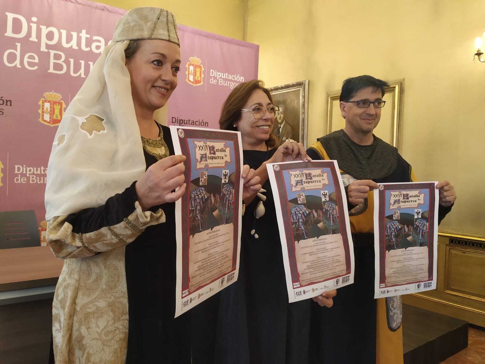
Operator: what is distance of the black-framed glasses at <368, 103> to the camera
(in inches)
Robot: 67.4 in.
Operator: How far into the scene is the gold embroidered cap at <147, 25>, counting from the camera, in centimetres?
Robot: 123.4 cm.
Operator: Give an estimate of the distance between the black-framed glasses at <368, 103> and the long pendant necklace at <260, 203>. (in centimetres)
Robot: 60.4 cm.
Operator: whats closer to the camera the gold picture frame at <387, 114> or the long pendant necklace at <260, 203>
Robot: The long pendant necklace.
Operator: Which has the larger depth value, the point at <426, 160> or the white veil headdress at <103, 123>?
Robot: The point at <426, 160>.
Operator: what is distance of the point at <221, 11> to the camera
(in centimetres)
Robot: 534.2 cm.
